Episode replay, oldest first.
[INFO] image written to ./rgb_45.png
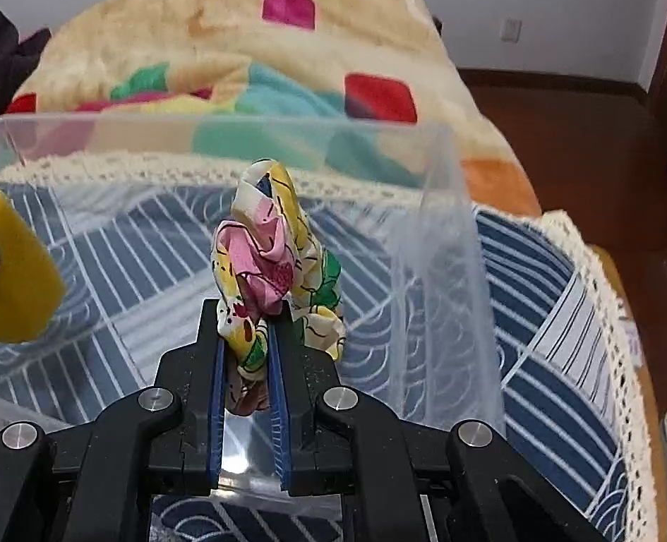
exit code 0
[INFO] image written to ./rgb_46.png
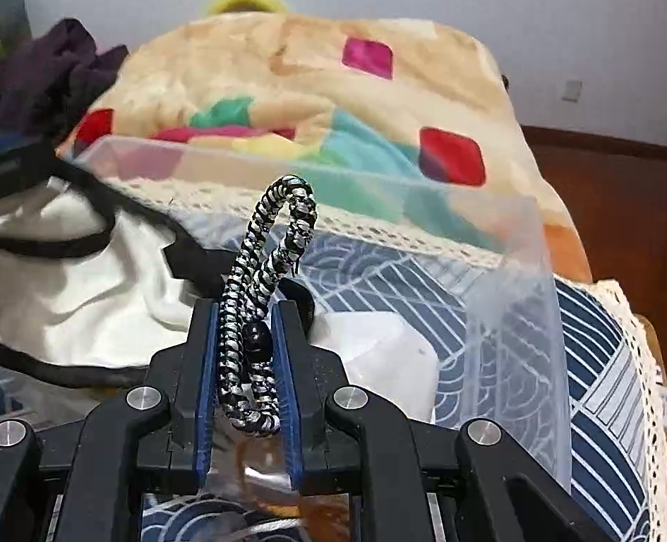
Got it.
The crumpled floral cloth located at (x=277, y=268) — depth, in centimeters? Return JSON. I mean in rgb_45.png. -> {"answer_cm": 11.1}
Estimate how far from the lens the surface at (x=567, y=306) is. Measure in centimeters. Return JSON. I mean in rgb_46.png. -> {"answer_cm": 24.9}
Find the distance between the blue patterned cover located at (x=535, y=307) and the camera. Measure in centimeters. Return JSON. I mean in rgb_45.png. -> {"answer_cm": 20.4}
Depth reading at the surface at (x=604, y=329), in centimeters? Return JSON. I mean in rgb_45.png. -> {"answer_cm": 20.7}
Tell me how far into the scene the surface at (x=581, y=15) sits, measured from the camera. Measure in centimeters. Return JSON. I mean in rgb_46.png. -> {"answer_cm": 123.2}
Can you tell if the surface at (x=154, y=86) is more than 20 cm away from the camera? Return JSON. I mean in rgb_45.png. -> {"answer": true}
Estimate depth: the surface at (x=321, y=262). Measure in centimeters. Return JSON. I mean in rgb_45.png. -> {"answer_cm": 12.8}
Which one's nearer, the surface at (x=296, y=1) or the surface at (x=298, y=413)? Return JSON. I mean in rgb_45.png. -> {"answer": "surface at (x=298, y=413)"}
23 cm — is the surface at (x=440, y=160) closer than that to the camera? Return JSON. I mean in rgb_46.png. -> {"answer": false}
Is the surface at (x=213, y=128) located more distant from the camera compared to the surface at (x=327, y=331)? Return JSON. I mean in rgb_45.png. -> {"answer": true}
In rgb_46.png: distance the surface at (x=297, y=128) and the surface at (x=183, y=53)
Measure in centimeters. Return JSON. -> {"answer_cm": 34.2}
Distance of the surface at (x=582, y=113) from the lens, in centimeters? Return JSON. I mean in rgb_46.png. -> {"answer_cm": 152.8}
